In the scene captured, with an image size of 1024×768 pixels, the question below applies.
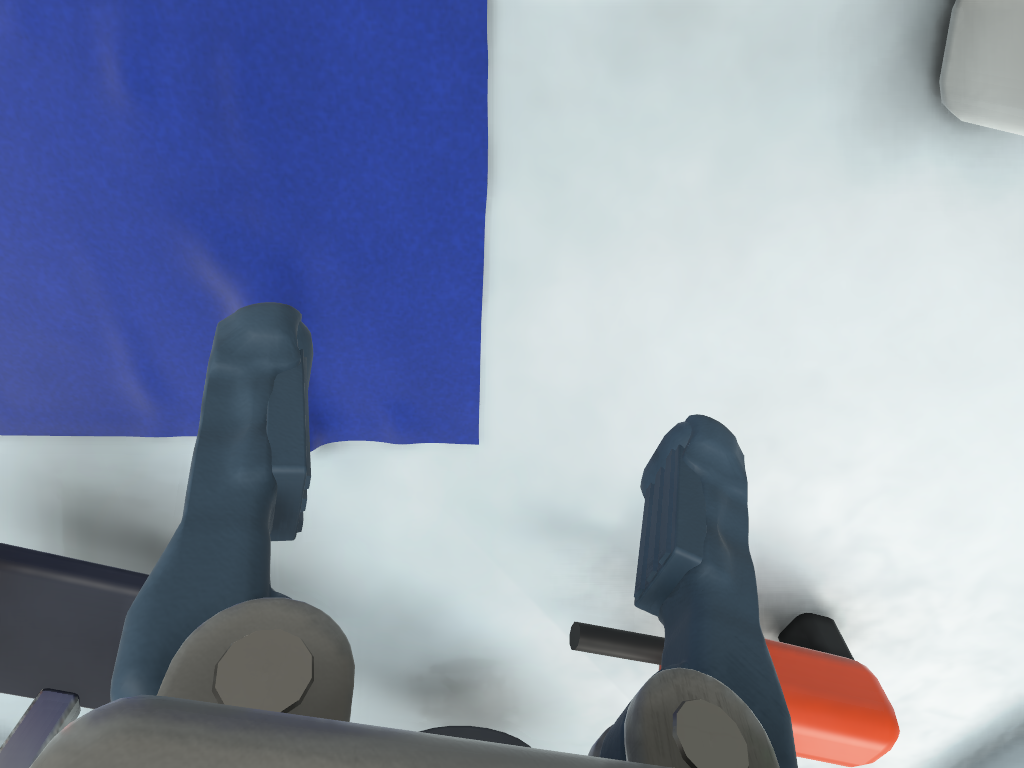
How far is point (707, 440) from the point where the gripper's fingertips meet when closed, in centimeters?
4.4

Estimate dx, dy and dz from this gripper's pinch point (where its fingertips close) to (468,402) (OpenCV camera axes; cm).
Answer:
(-1.9, 0.6, 18.3)

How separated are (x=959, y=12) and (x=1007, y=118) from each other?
0.043 meters

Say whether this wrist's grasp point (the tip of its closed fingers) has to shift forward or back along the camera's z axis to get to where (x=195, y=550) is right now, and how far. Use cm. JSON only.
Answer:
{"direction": "back", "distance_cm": 5.4}

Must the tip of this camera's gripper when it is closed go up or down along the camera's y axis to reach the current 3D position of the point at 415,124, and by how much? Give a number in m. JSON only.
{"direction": "up", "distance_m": 0.108}

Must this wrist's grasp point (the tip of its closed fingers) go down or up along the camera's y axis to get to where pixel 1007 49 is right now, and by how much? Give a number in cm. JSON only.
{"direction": "up", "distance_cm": 10.9}

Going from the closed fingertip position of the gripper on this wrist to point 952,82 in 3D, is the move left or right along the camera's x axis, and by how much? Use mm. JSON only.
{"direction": "right", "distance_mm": 162}

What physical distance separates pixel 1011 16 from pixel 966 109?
0.032 meters

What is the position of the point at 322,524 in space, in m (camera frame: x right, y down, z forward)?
(-0.116, 0.086, 0.356)

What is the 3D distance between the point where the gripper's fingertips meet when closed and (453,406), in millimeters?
187

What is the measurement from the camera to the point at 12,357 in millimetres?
294

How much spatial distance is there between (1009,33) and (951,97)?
3.2 cm

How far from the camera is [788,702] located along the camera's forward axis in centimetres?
32.3

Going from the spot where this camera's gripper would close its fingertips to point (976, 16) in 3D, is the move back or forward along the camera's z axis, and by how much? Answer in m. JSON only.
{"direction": "forward", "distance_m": 0.070}

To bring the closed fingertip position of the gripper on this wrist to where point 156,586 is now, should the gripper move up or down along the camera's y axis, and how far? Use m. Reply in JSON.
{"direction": "down", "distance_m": 0.018}

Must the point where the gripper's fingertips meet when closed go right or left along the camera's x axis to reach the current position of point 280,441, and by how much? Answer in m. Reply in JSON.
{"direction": "left", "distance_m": 0.029}

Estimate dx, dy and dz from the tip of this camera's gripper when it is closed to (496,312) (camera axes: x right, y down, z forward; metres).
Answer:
(-0.003, -0.038, 0.157)

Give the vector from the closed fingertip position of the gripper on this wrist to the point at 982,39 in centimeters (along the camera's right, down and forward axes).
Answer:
(15.9, -11.7, 6.9)

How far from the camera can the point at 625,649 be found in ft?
1.109

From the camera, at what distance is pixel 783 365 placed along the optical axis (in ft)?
0.965
